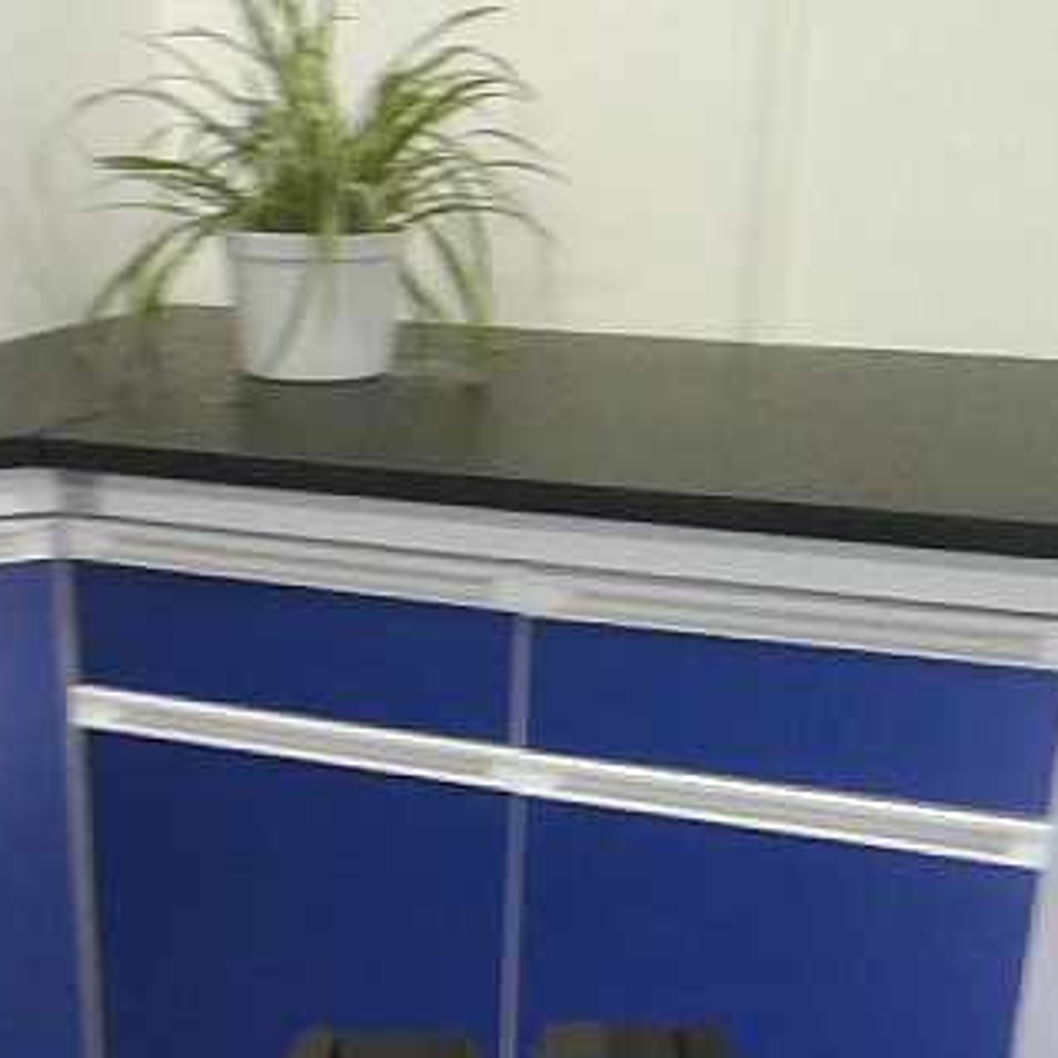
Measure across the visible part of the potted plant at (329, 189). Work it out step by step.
True size ≈ 44.2 cm
Edge pixels: (118, 183), (517, 196)
Apparent size = √((517 - 118)² + (196 - 183)²) = 399 px
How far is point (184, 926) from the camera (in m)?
1.435
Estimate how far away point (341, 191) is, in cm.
142.0
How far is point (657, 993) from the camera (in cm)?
130.2
